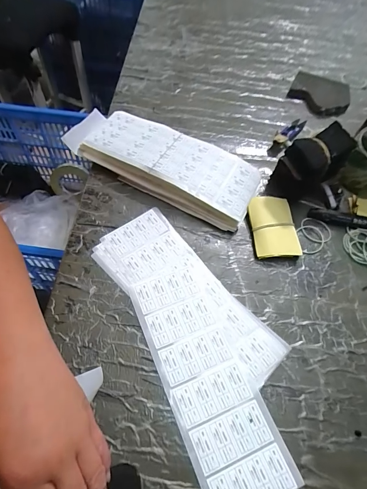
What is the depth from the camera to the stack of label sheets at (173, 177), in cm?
46.4
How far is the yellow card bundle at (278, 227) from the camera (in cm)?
43.2
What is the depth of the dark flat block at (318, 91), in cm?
55.5
